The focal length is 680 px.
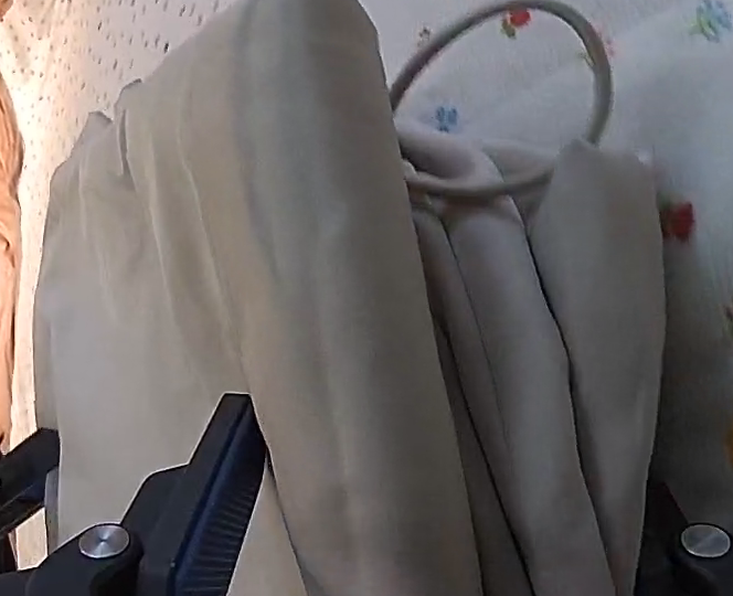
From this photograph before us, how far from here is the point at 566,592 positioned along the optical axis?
78mm

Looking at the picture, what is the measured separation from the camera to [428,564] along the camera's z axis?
0.081 metres

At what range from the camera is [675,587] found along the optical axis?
7.4cm

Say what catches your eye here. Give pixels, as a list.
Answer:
- garment (300,264)

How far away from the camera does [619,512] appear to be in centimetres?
8.3

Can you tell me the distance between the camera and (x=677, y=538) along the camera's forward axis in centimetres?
7.8
